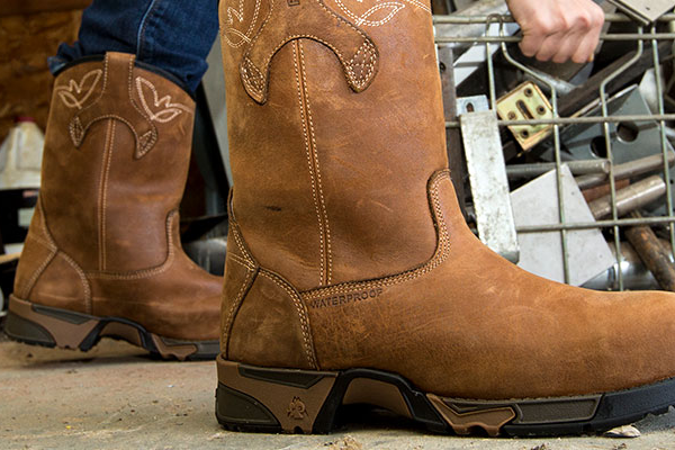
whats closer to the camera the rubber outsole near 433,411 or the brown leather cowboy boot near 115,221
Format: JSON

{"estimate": "rubber outsole"}

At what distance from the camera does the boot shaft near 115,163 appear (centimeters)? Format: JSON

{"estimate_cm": 105.5}

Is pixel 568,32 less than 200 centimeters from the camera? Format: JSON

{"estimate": true}

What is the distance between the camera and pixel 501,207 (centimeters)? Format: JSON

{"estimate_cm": 110.4}

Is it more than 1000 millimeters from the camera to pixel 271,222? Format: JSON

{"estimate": false}

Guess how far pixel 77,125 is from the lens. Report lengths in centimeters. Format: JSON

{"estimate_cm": 105.4}

